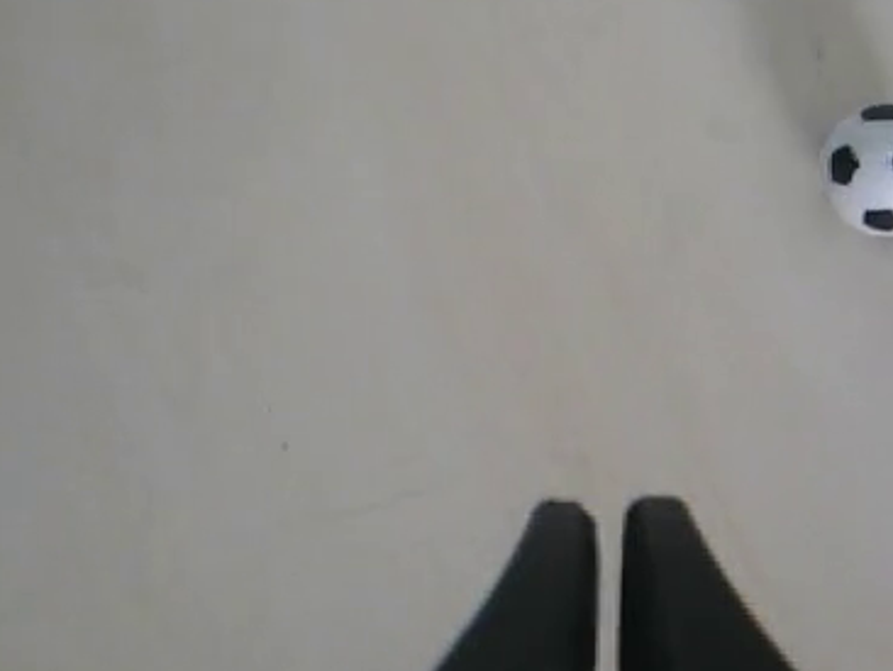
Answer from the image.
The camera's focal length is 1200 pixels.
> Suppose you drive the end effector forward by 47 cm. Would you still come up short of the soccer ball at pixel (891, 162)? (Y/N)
N.
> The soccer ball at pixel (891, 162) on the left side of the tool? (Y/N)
N.
